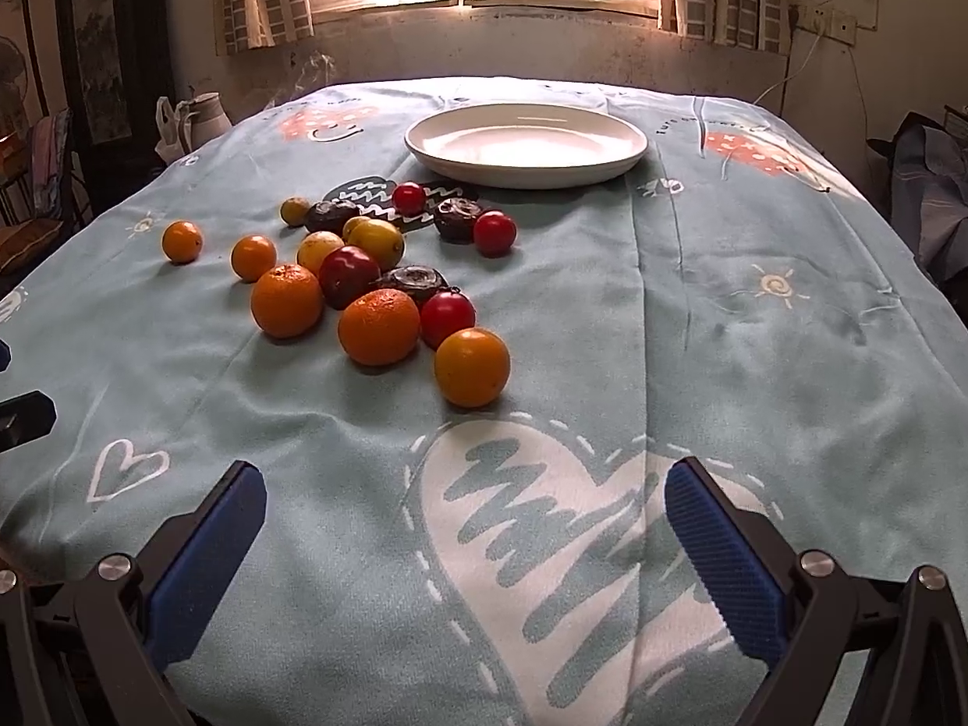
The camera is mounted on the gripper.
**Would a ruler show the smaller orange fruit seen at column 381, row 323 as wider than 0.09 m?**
No.

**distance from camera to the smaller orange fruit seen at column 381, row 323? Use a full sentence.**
The estimated depth of the smaller orange fruit seen at column 381, row 323 from the camera is 0.243 m.

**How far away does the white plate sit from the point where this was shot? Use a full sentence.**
Measured from the camera, the white plate is 0.519 m away.

